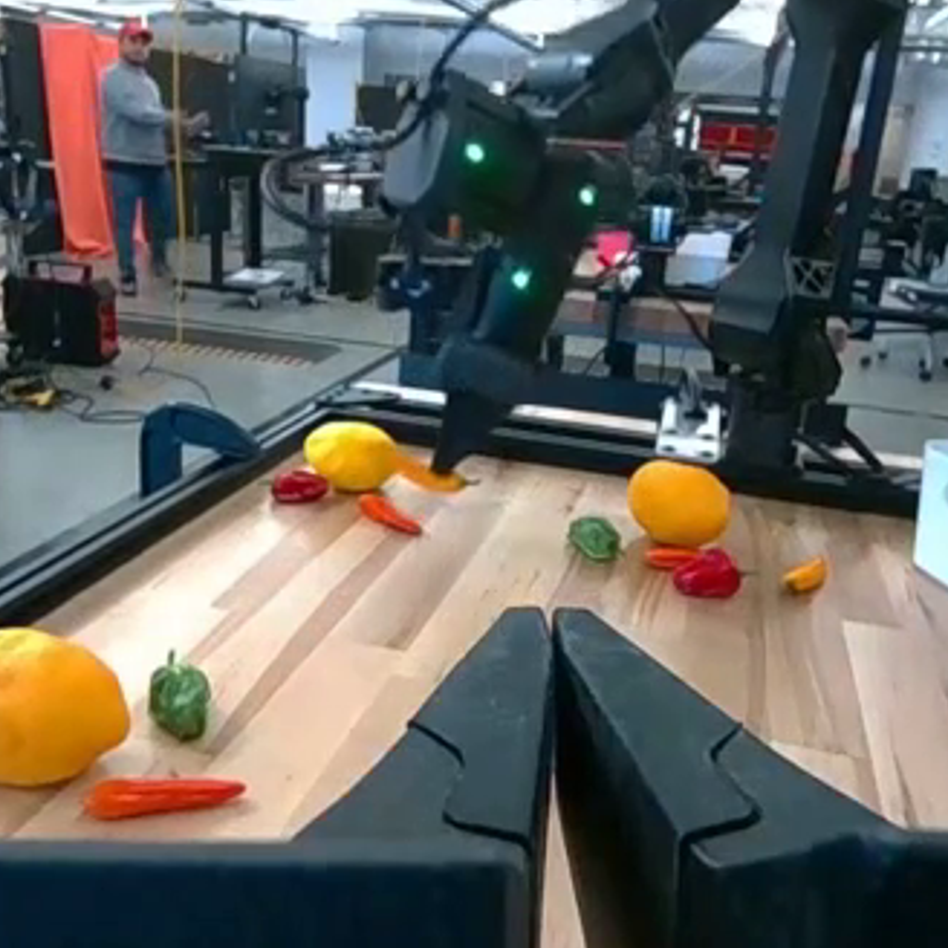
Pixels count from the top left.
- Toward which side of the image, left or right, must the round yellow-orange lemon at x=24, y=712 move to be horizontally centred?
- right
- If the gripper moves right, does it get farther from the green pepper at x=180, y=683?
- yep
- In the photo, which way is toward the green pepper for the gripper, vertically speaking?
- down
